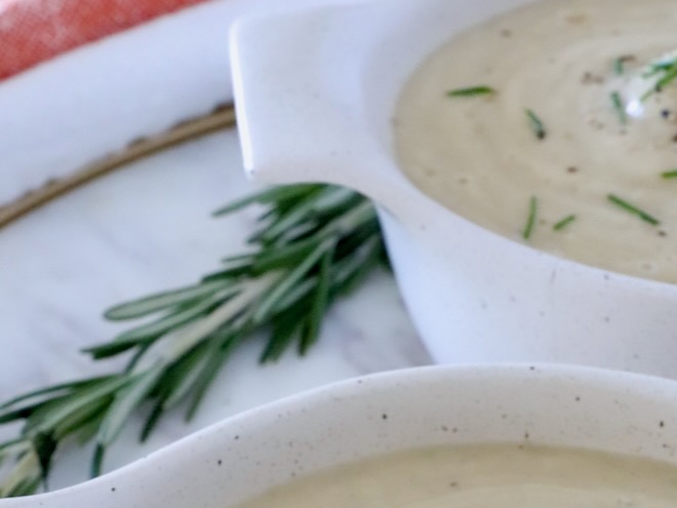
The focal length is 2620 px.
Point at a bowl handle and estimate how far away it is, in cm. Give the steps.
Pixel: (310, 99)
Edges: (281, 14), (375, 200)
Apparent size = sqrt((375 - 281)^2 + (200 - 14)^2) = 208 px
Real size: about 3.8 cm
Distance from the camera = focal length * real size / apparent size = 2620 * 3.8 / 208 = 47.9 cm
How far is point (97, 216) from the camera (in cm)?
53.7
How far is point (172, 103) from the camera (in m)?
0.552
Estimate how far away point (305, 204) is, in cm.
53.5
